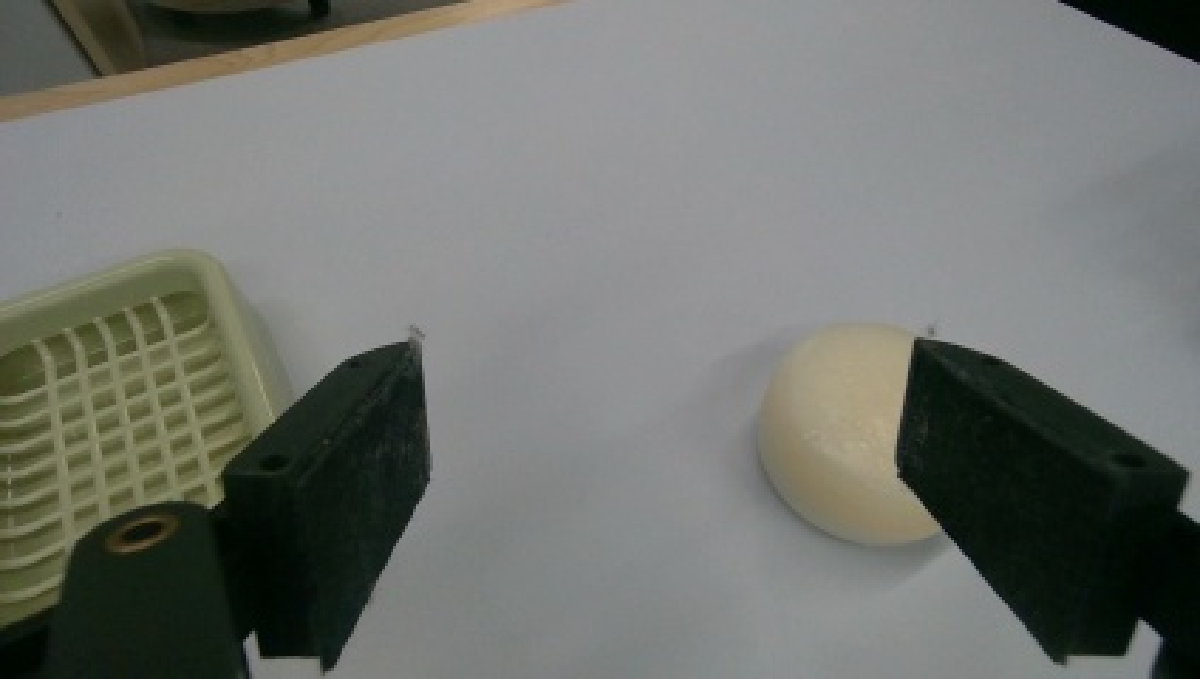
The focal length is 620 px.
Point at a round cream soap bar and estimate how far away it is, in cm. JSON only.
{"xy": [836, 394], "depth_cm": 17.6}
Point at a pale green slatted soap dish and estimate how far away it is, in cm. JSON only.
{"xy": [142, 389], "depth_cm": 19.9}
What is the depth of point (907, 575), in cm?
18.1
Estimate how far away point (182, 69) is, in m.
0.358
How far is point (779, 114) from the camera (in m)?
0.326
